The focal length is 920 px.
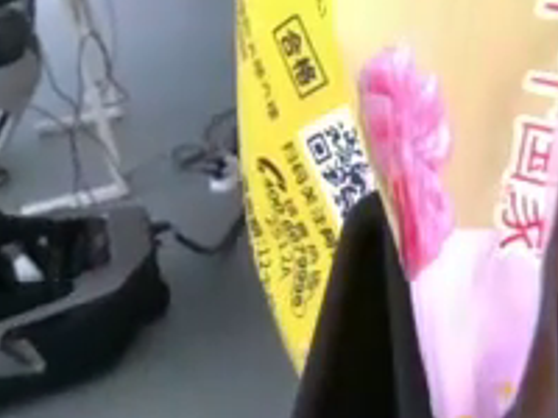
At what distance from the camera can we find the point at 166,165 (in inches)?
113.67

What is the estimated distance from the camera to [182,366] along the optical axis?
200.7 centimetres

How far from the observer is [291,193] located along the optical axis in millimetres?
131

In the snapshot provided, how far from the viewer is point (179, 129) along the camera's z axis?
10.231ft

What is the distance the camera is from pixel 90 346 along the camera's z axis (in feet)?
6.655

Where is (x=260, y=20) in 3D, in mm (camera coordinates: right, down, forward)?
(-2, -26, 130)

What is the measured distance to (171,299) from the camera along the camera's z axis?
7.351 feet

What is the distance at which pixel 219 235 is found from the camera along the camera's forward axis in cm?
244.5

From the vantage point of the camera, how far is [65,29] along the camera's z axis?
284.7cm

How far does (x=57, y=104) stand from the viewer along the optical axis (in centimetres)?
287.5
